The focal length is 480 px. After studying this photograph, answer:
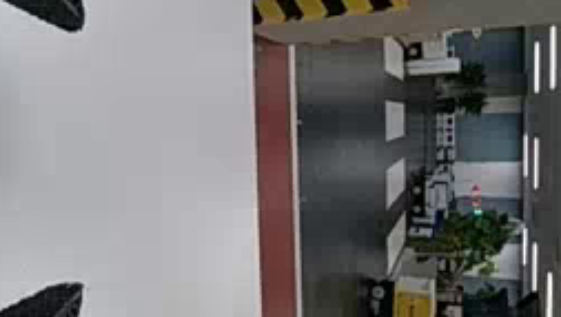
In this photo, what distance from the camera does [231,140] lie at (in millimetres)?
459

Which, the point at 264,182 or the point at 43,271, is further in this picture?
the point at 264,182

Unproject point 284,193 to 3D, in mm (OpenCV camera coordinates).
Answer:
(27, 220, 2986)

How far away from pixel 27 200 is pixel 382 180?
612.4 cm

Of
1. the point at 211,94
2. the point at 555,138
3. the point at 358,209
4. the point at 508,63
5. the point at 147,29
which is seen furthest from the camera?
the point at 508,63

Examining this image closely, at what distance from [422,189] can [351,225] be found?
208.68 inches

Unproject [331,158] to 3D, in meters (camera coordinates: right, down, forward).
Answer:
(0.417, 0.000, 3.948)

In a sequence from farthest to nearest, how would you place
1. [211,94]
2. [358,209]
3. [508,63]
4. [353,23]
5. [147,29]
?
1. [508,63]
2. [358,209]
3. [353,23]
4. [211,94]
5. [147,29]

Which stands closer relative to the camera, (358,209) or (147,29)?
(147,29)

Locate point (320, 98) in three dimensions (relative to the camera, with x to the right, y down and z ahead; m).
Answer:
(0.305, -0.458, 3.676)

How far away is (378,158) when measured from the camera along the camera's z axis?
5.88m

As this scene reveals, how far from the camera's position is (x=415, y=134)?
364.99 inches

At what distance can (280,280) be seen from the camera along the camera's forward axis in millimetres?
2913

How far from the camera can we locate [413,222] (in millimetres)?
9052

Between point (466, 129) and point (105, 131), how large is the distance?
14120 mm

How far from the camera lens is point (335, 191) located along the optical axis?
4.10 metres

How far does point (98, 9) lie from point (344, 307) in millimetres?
4379

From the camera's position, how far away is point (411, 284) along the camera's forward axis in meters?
5.27

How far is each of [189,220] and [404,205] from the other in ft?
26.44

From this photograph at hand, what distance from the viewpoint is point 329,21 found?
2160mm

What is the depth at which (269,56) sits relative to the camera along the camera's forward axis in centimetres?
274.5

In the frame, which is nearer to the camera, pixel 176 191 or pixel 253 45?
pixel 176 191

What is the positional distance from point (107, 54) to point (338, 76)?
3.93 metres
